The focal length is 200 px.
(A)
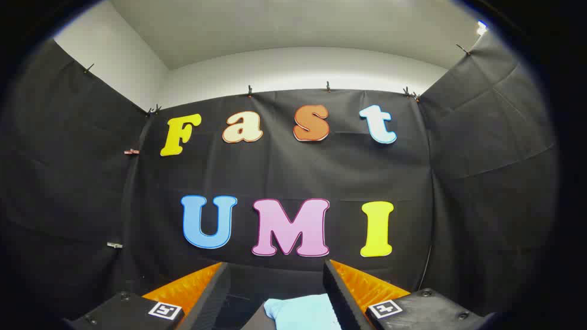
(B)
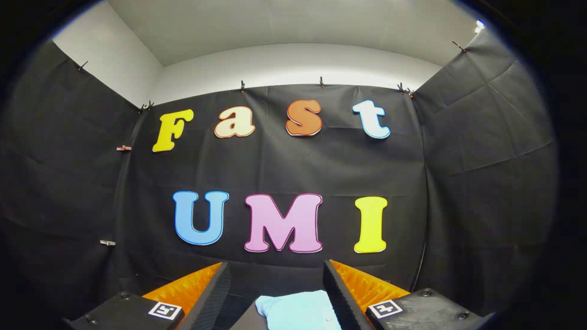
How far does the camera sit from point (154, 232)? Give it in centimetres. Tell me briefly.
Looks like 81.0cm.

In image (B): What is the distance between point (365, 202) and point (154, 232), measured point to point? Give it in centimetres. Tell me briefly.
It's about 112.3cm.

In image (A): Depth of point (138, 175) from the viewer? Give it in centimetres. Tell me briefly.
I'd estimate 101.5cm.

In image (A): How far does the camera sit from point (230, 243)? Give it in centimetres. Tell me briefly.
Roughly 81.6cm from the viewpoint.

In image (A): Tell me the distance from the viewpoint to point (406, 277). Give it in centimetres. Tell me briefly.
I'd say 68.2cm.

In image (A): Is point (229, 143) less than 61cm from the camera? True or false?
False.

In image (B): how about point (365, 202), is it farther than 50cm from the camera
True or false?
True.

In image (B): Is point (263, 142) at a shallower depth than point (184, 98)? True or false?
True.

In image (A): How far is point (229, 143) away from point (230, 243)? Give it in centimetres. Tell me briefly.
Roughly 62.5cm in a straight line.

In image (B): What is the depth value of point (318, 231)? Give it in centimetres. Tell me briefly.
Estimated at 81.2cm.

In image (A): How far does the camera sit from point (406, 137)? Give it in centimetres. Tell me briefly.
Looks like 99.3cm.

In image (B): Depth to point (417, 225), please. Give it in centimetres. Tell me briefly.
Depth: 79.7cm.

